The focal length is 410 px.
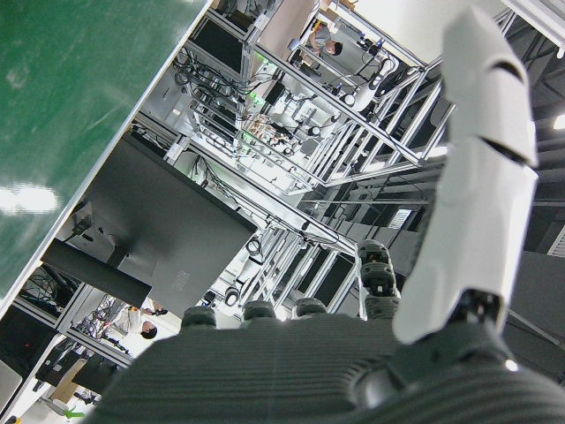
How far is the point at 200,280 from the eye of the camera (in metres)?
0.658

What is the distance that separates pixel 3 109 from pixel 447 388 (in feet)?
0.614

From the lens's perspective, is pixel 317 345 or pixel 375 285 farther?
pixel 375 285

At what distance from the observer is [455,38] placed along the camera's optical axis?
3.05 inches

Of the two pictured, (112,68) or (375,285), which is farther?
(112,68)

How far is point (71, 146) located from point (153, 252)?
44.1 cm

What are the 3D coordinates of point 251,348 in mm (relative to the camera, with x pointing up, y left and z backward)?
(-27, 7, -83)

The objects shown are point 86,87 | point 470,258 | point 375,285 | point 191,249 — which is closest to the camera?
point 470,258

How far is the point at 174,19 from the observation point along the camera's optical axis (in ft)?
0.839

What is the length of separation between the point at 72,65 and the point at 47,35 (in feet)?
0.088

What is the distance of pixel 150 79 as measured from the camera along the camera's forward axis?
27.6 centimetres

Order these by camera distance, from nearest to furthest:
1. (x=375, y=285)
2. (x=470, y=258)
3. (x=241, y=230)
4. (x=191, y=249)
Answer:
(x=470, y=258) < (x=375, y=285) < (x=241, y=230) < (x=191, y=249)

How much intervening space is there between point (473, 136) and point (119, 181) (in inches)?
21.35

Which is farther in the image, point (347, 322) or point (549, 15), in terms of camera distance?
point (549, 15)

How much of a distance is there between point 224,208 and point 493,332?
0.446 metres

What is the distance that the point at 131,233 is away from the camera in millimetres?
642

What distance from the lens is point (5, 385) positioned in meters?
0.763

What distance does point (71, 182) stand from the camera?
261 millimetres

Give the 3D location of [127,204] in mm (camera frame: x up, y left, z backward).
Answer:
(14, 222, -583)

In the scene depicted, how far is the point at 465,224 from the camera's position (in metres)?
0.068

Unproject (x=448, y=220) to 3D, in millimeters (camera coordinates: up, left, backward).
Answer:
(-1, -28, -70)

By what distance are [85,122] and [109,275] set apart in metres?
0.475

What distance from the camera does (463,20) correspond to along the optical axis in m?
0.075
